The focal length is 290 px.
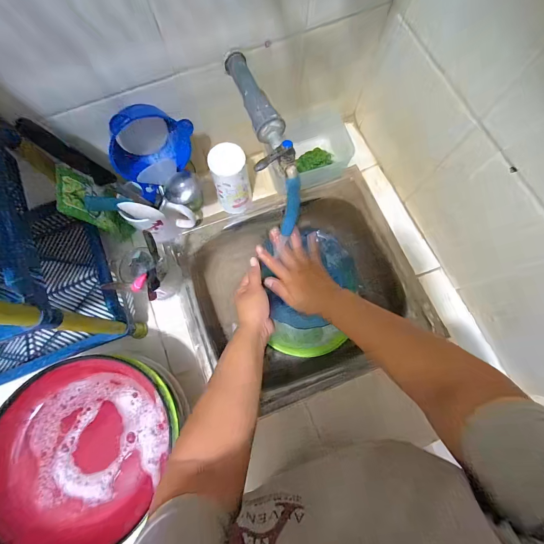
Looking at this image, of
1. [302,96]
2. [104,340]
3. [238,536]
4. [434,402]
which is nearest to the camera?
[238,536]

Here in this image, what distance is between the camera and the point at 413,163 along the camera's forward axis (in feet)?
1.733

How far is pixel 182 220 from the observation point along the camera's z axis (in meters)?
0.553

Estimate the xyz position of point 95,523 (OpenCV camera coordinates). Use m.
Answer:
(-0.215, 0.307, 0.349)

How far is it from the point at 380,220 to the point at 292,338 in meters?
0.302

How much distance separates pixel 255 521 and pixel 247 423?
0.103 meters

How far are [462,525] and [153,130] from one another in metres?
0.606

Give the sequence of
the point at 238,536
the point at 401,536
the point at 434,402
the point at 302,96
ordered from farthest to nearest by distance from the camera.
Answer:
the point at 302,96 > the point at 434,402 > the point at 238,536 > the point at 401,536

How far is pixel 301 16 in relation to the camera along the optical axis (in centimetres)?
39.4

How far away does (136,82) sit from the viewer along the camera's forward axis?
0.411m

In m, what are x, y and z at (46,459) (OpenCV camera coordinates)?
(-0.292, 0.244, 0.371)

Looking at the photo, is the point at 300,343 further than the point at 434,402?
Yes

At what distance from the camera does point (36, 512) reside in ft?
1.123

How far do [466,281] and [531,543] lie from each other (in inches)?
16.47

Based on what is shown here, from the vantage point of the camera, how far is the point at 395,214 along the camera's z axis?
0.589 metres

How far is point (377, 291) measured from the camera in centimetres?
61.9

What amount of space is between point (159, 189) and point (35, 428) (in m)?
0.390

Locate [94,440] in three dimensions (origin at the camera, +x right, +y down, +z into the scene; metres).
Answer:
(-0.234, 0.223, 0.378)

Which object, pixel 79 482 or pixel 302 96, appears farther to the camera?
pixel 302 96

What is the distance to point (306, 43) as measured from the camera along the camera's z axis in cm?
43.1

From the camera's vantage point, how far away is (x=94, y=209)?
1.464ft

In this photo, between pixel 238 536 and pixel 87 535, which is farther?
pixel 87 535

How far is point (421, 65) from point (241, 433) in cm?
57.0
